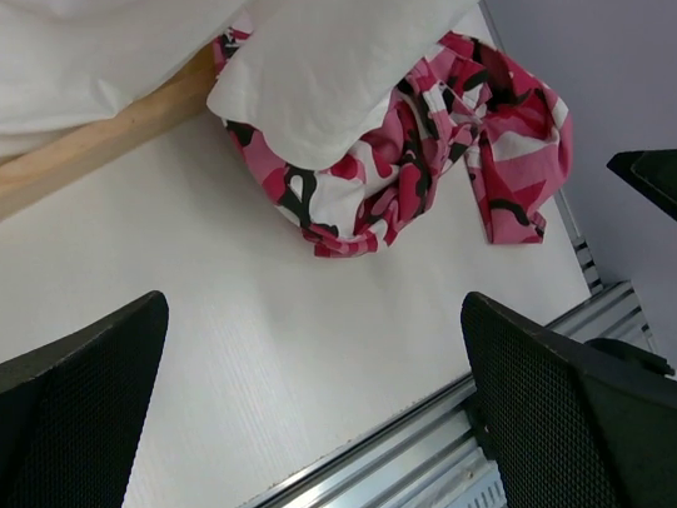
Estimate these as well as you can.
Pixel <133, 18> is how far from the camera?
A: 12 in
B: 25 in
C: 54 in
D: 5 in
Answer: A
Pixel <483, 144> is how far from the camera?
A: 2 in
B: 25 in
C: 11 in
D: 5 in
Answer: B
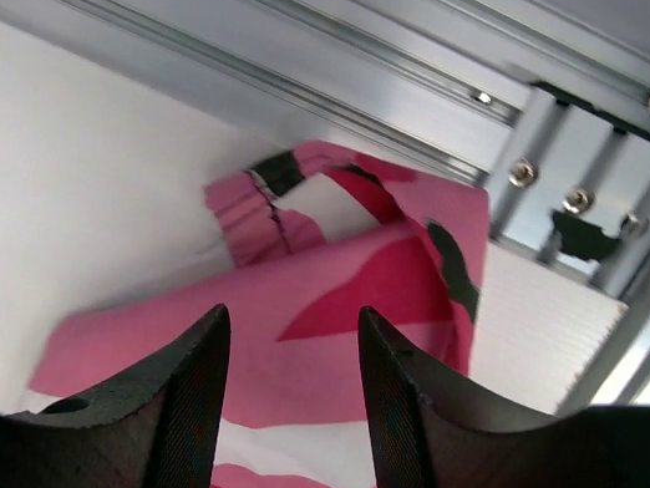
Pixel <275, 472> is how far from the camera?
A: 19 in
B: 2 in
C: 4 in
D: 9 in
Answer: D
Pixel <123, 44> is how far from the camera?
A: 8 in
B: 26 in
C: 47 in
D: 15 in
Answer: A
